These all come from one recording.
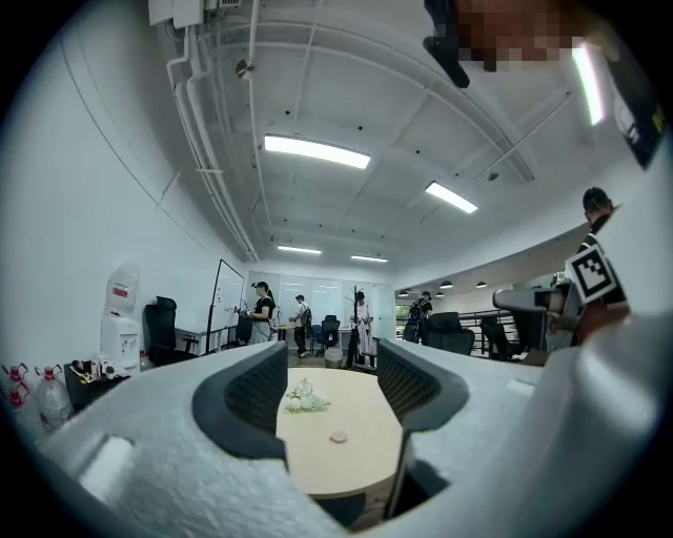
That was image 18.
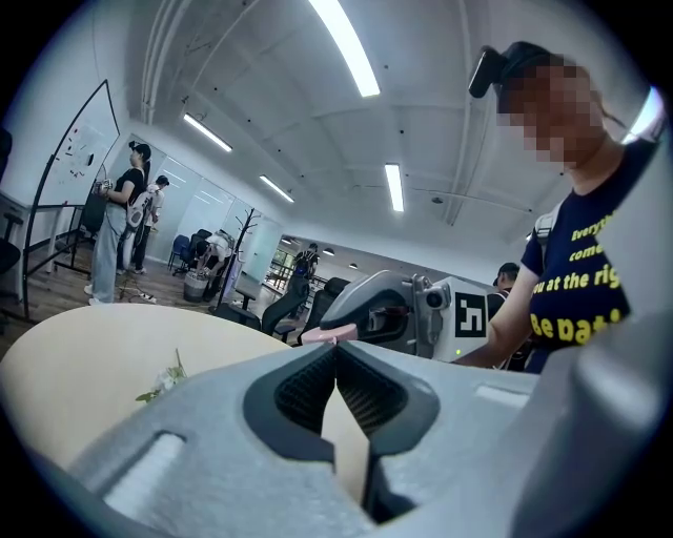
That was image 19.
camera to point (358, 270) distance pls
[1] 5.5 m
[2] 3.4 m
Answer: 1
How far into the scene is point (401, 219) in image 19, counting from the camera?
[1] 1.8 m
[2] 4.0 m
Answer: 2
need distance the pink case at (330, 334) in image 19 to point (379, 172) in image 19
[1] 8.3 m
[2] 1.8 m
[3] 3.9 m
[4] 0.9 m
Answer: 3
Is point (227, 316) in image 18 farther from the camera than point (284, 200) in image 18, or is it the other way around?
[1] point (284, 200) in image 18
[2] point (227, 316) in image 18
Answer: 1
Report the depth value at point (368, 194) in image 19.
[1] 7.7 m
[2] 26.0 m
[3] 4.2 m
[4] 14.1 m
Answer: 3
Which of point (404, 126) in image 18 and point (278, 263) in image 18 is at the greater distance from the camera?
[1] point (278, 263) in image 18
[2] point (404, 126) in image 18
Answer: 1
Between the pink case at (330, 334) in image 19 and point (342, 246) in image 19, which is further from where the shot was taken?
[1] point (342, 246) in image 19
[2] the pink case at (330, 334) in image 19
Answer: 1
